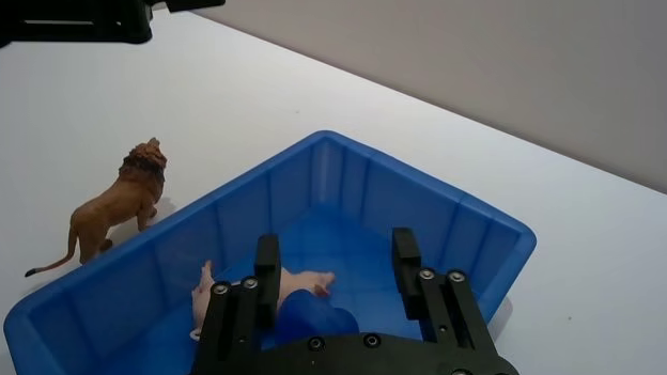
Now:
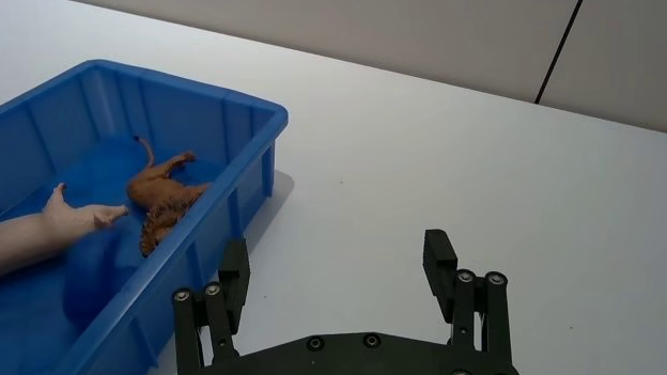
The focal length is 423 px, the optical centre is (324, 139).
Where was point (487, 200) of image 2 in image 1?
out of view
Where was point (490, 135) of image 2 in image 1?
out of view
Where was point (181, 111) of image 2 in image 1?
[403, 201]
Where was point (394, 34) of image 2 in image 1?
[637, 138]
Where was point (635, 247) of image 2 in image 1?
out of view
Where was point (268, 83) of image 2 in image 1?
[476, 170]
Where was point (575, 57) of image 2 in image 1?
out of view
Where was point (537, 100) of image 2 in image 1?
out of view
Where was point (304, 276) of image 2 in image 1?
out of view
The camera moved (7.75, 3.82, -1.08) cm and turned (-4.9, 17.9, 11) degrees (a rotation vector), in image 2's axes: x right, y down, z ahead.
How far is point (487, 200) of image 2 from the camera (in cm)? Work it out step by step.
Same point in image 1: out of view, so can't triangulate
Depth ~ 34.5 cm
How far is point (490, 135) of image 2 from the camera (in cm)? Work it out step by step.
Same point in image 1: out of view, so can't triangulate
Depth ~ 41.7 cm
